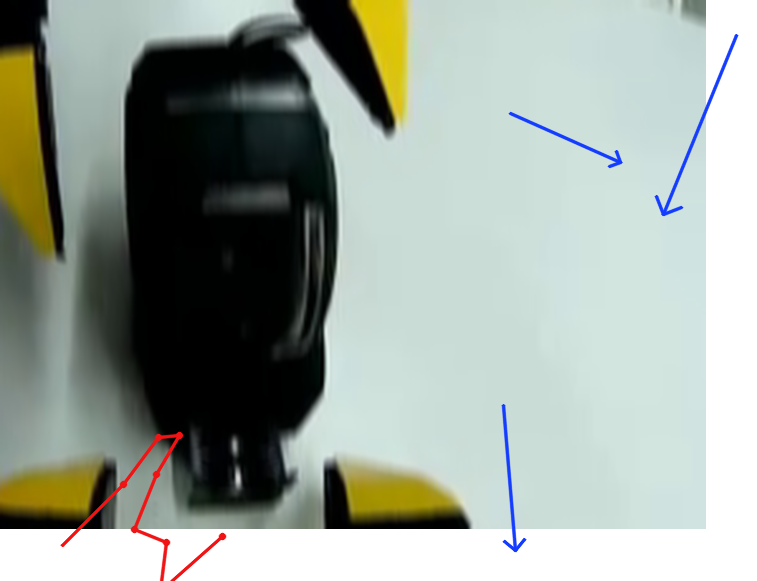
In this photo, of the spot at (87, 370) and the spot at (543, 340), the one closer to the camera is the spot at (87, 370).
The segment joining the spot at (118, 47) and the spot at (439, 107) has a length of 0.182 m.
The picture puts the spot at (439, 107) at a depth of 0.279 m.
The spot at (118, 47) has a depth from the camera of 0.262 m.
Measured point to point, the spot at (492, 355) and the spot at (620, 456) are 0.063 m apart.
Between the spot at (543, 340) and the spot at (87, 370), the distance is 0.156 m.
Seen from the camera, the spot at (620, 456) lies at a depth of 0.165 m.
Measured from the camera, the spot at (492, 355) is 0.181 m away.
